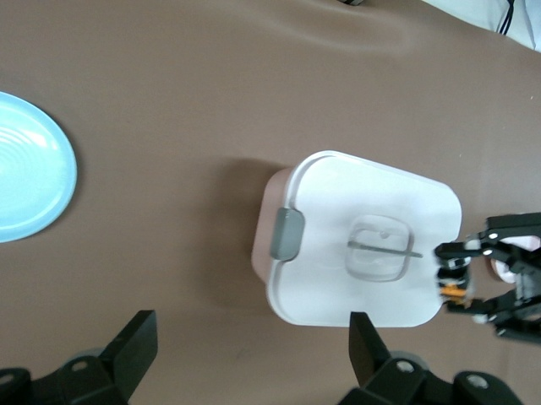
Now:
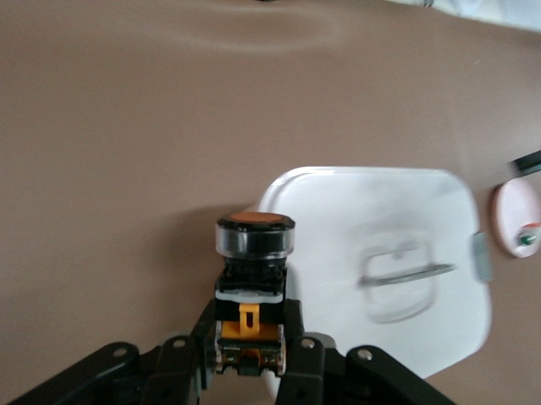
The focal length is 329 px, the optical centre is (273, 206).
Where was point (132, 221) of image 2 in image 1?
[201, 154]
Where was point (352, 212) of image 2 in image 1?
[359, 193]
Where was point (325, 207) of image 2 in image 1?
[339, 184]
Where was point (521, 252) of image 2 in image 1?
[508, 278]
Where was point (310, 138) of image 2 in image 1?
[351, 128]
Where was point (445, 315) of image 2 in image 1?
[405, 291]
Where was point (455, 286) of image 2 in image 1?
[421, 273]
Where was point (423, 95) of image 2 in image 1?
[466, 117]
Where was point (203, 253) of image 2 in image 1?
[243, 192]
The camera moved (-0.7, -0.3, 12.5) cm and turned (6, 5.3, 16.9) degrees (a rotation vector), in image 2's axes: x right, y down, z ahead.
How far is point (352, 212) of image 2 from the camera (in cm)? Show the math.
In image 1: (359, 193)
Lens distortion: small
With the camera's turn undone = (359, 193) rotated by (-6, -5.3, -16.9) degrees = (325, 207)
Shift in x = 325 - 352 = -27 px
Pixels from centre = 325 - 273 = 52 px
Depth = (focal length * move right - pixels from centre * move ahead) / shift = (329 * (-0.7) - 52 * 12.5) / (-27) = (-230.3 - 650) / (-27) = -880.3 / (-27) = 32.6 cm
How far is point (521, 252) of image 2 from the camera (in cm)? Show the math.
In image 1: (508, 278)
Lens distortion: small
With the camera's turn undone = (508, 278) rotated by (-6, -5.3, -16.9) degrees = (483, 244)
Shift in x = 483 - 521 = -38 px
Pixels from centre = 483 - 273 = 210 px
Depth = (focal length * move right - pixels from centre * move ahead) / shift = (329 * (-0.7) - 210 * 12.5) / (-38) = (-230.3 - 2625) / (-38) = -2855.3 / (-38) = 75.1 cm
